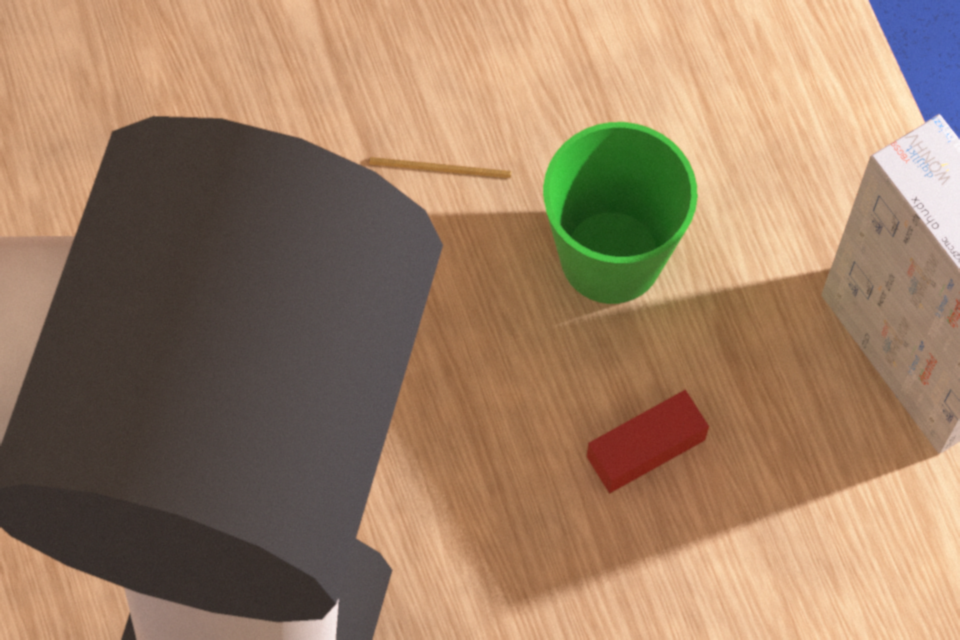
Q: Depth to the cup near (x=618, y=208), please. Round it.
A: 123 centimetres
Q: Depth to the block near (x=647, y=441), please. Round it.
A: 118 centimetres
Q: Depth to pixel (x=849, y=275), please. Round it.
A: 118 centimetres
Q: Depth to pixel (x=942, y=290), please. Round it.
A: 108 centimetres
Q: Depth to pixel (x=293, y=193), please. Round it.
A: 64 centimetres
Q: Depth to pixel (x=206, y=286), please. Round it.
A: 63 centimetres
Q: What's the distance from my viewpoint to pixel (x=659, y=412)? Round it.
A: 118 centimetres
